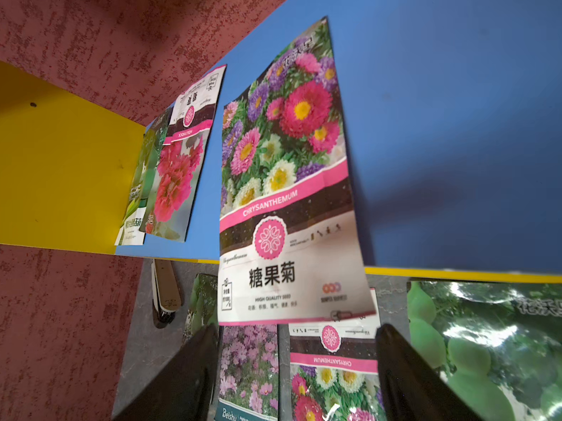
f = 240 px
### Break down the path from the hand to the blue board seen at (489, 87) into its three gripper-frame parts. In mm, please. Return JSON. Count right and down and forward as positive.
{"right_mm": 72, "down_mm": -84, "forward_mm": 34}

